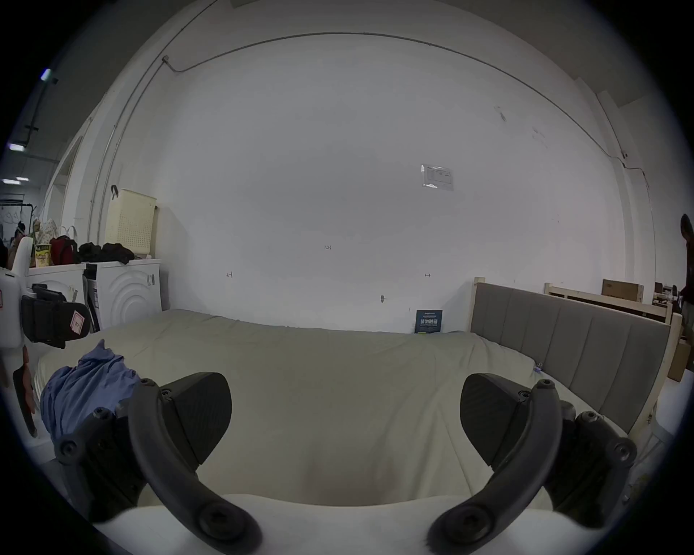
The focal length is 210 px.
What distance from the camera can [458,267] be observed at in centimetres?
120.6

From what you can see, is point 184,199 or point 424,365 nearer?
point 424,365

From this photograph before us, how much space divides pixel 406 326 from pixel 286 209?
3.433 ft

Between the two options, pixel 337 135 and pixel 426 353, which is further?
pixel 337 135

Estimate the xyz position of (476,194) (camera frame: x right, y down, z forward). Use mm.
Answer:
(901, -580, 1174)

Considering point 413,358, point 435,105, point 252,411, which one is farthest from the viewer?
point 435,105

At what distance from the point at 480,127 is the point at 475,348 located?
1661 mm

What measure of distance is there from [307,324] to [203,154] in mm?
1546

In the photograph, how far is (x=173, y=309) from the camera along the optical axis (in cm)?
107.6

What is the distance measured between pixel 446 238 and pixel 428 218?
17.6 centimetres

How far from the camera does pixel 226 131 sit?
1.157m

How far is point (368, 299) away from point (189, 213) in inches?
56.89

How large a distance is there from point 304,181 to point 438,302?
114.8 centimetres

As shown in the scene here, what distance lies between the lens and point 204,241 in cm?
121.4

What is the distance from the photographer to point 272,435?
0.350 m

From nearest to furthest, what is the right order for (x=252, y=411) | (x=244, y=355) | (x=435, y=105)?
(x=252, y=411) < (x=244, y=355) < (x=435, y=105)

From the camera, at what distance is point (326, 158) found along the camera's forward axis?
117.3 cm

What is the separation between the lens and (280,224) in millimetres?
1203

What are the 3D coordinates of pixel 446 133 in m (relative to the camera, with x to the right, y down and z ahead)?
(0.725, -1.052, 1.146)

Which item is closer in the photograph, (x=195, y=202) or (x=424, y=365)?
(x=424, y=365)

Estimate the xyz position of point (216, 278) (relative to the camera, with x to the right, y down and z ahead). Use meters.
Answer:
(-0.895, 0.004, 1.228)

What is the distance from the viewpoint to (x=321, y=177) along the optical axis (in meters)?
1.182

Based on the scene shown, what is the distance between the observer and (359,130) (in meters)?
1.155
